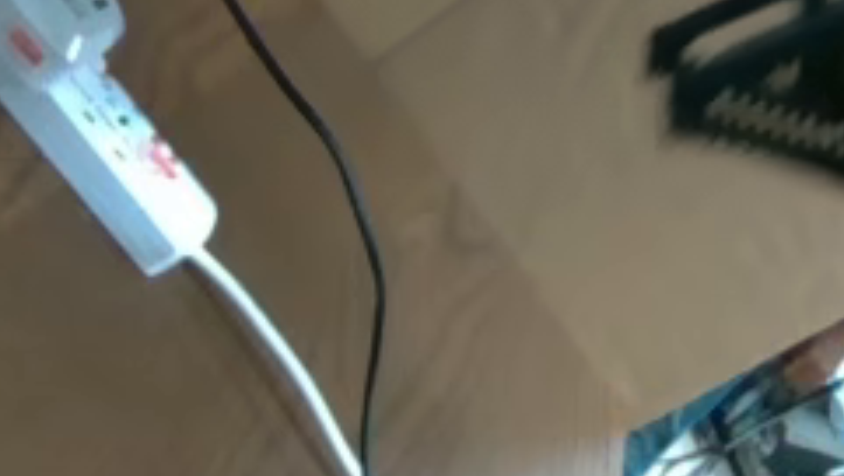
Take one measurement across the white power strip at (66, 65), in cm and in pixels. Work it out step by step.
Real size ≈ 6.5 cm
Opposite edges: (12, 111), (120, 21)
Size in the image = √((120 - 12)² + (111 - 21)²) = 141 px
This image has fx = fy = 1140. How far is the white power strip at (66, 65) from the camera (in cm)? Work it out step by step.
Depth = focal length × real size / size in the image = 1140 × 6.5 / 141 = 52.6 cm
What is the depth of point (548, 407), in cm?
90.4
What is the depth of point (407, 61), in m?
0.97
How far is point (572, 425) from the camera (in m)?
0.93
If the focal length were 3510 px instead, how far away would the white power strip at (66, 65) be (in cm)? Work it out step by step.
Depth = focal length × real size / size in the image = 3510 × 6.5 / 141 = 161.8 cm
